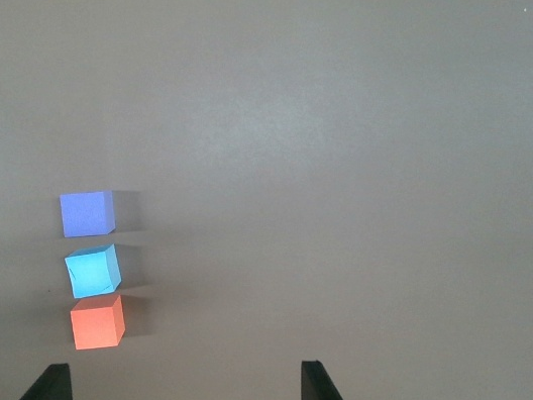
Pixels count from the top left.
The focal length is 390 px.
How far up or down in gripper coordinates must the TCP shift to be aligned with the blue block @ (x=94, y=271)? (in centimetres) 4.8 cm down
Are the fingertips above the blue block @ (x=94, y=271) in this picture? no
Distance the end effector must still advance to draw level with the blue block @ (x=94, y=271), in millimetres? 389 mm
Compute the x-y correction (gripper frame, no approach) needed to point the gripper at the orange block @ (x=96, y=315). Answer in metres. 0.154 m left, 0.115 m down
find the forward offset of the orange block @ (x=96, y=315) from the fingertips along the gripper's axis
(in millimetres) 392 mm
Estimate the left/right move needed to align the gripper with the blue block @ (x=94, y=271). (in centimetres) 15.3 cm left
